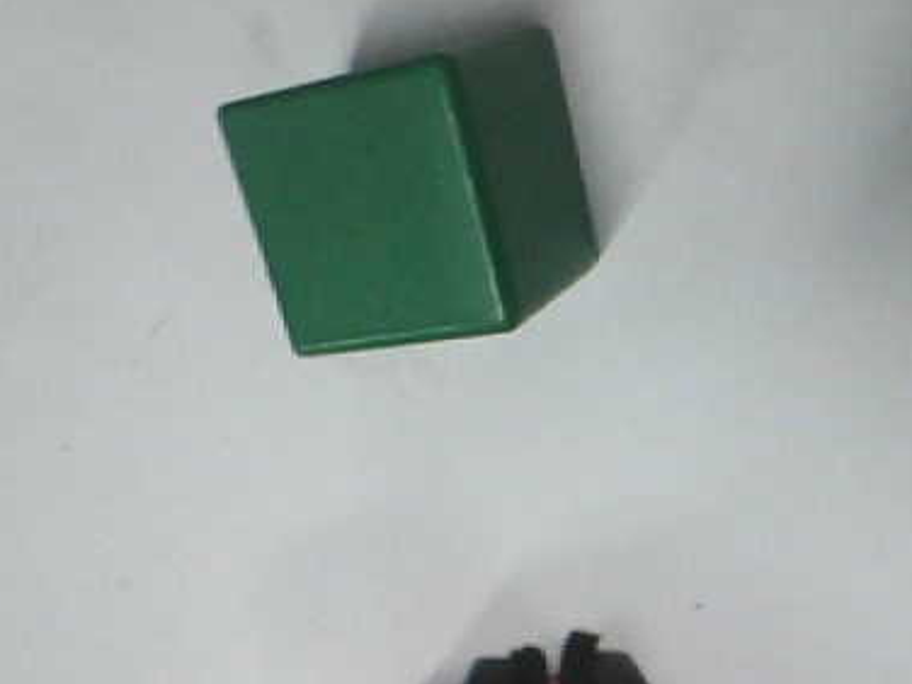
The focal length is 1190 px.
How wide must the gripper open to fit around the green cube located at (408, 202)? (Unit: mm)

66 mm.

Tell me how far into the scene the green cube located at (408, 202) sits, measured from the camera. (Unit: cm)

20.8 cm.

